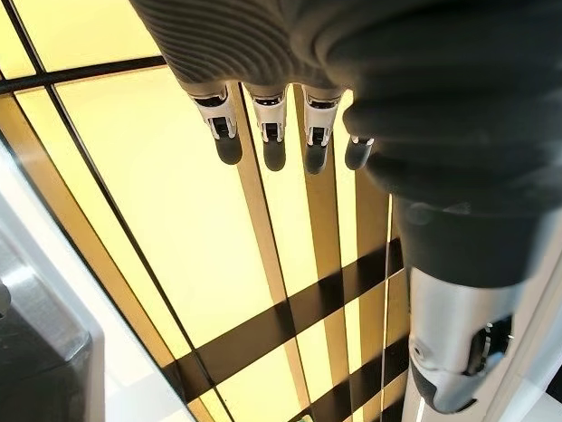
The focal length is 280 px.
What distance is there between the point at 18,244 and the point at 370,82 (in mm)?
378

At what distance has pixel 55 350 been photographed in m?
0.333

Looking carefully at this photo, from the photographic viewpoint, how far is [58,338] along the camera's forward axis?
33.3 centimetres

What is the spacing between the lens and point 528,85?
1.93 inches

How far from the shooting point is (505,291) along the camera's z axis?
0.069m

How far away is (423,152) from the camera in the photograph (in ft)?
0.206

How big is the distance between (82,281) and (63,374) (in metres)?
0.109

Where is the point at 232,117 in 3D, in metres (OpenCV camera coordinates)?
(-0.024, -0.045, 0.141)

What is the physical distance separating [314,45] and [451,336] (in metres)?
0.088

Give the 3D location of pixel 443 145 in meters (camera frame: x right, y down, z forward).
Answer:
(0.034, -0.014, 0.059)

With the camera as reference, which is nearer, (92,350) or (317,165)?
(317,165)

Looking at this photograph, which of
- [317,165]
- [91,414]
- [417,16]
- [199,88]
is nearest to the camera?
[417,16]

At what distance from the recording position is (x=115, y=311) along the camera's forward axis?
1.448 feet

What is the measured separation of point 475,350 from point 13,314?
411mm

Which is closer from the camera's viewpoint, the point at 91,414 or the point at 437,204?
the point at 437,204

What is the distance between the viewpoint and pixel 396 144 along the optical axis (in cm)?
6.7

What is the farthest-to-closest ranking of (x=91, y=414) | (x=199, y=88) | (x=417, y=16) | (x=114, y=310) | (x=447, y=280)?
(x=114, y=310) → (x=91, y=414) → (x=199, y=88) → (x=447, y=280) → (x=417, y=16)

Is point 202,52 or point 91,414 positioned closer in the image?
point 202,52

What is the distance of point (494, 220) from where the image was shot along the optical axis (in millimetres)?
61

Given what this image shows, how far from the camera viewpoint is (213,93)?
109mm

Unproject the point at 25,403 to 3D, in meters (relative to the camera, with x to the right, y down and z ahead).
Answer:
(-0.273, 0.206, 0.296)

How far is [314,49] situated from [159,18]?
0.040m

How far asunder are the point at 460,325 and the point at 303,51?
8.5 centimetres
